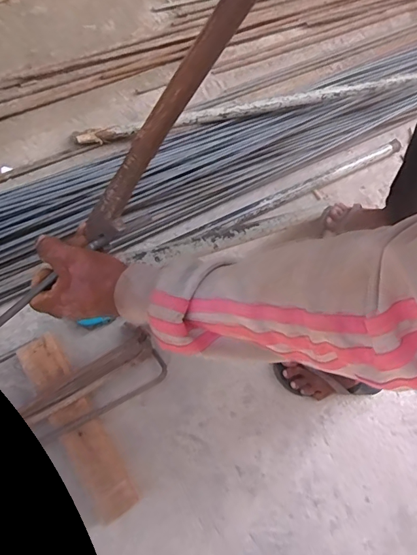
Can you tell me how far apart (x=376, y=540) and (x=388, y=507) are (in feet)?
0.219

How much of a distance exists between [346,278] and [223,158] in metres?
0.798

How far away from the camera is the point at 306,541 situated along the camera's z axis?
837 mm

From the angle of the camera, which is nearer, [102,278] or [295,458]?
[102,278]

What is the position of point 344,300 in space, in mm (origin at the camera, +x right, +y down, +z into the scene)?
(88, 15, 286)

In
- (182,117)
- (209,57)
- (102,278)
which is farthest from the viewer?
(182,117)

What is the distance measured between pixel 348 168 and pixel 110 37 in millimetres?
695

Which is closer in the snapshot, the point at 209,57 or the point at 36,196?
the point at 209,57

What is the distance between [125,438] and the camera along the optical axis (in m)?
0.823

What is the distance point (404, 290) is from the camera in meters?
0.257

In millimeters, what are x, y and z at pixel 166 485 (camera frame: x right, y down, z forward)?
(-79, 388, 823)

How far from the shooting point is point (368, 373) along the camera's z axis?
28.0cm

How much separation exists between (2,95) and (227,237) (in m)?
0.737

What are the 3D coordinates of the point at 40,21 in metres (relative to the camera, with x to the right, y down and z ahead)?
(-0.428, -0.652, 1.122)

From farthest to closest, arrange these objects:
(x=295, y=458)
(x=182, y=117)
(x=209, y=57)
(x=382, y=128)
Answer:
(x=382, y=128) → (x=182, y=117) → (x=295, y=458) → (x=209, y=57)

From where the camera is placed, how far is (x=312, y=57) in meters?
1.252

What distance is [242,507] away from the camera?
841mm

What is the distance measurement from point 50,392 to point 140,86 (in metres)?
0.769

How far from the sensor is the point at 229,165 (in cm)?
103.8

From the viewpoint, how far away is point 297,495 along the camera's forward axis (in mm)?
869

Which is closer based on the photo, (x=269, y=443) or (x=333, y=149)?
(x=269, y=443)

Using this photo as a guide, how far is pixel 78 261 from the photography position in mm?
421

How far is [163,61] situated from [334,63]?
487 mm
